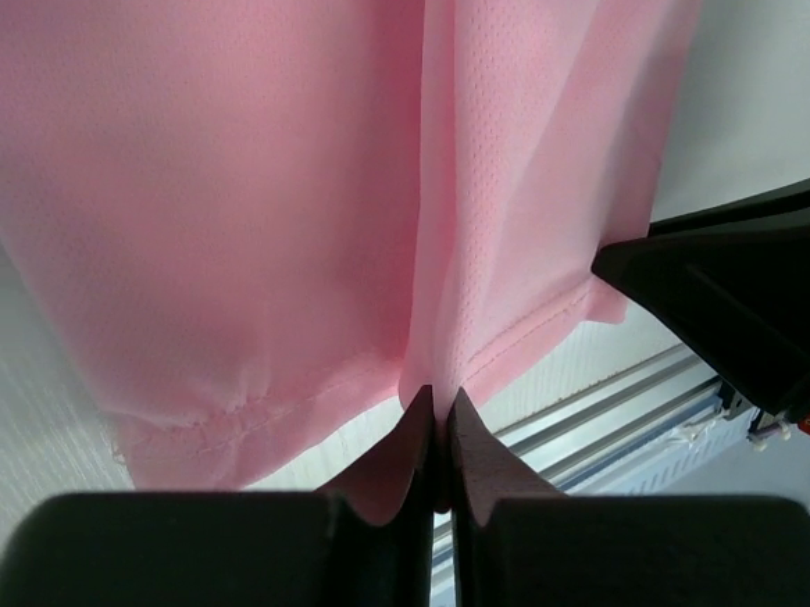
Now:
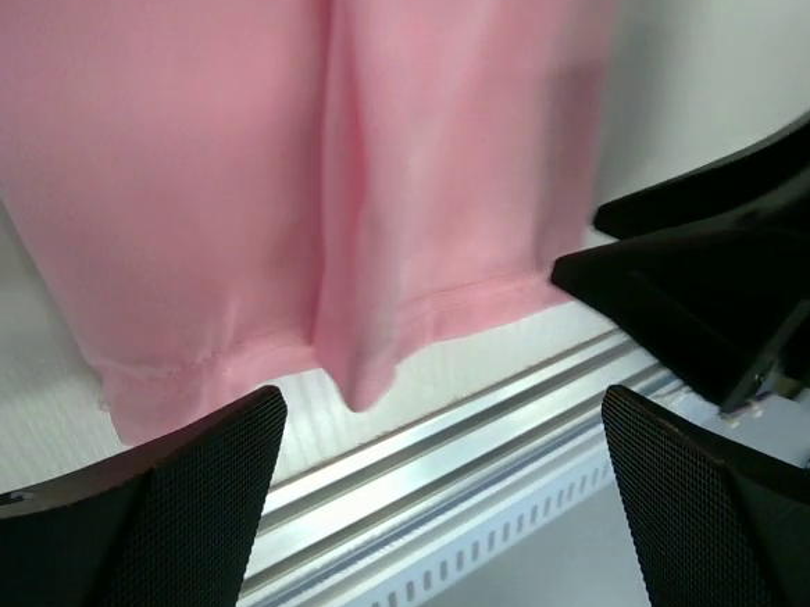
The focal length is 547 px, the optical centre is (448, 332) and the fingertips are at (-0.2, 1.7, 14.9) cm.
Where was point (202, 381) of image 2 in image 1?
[232, 433]
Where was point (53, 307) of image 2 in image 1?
[53, 350]
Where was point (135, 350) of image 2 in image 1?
[156, 398]
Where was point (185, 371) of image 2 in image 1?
[213, 422]
